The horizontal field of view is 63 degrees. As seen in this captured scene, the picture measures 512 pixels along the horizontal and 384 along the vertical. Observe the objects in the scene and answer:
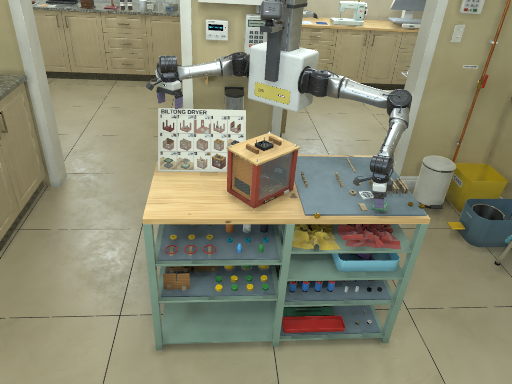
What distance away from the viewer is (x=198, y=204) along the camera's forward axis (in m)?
1.79

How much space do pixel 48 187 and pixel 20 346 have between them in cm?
156.4

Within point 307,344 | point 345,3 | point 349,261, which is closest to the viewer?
point 349,261

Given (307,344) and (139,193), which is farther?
(139,193)

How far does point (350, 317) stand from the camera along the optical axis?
2.29 metres

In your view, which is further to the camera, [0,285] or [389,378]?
[0,285]

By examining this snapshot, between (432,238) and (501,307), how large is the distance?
2.226 ft

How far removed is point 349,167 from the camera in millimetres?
2141

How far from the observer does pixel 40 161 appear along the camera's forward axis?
318.4 centimetres

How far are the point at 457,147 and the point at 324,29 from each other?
2839 millimetres

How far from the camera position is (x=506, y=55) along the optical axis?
3095 millimetres

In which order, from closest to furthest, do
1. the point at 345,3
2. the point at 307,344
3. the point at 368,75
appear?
1. the point at 307,344
2. the point at 345,3
3. the point at 368,75

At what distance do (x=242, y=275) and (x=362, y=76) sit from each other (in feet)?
15.06

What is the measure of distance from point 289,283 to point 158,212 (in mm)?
806

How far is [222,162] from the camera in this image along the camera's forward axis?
2.03 meters

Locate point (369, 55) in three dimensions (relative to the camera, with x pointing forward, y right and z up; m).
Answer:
(5.743, 1.563, 1.880)

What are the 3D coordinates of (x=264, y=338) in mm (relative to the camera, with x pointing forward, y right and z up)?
(2151, 44, -756)

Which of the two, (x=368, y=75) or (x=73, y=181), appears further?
(x=368, y=75)

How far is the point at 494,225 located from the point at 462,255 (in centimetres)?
30.2

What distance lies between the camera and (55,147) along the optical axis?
10.622ft

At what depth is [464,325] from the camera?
7.770 ft

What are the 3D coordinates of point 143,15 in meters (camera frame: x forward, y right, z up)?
(5.277, -1.424, 2.234)

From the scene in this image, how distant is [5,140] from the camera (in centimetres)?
265.4
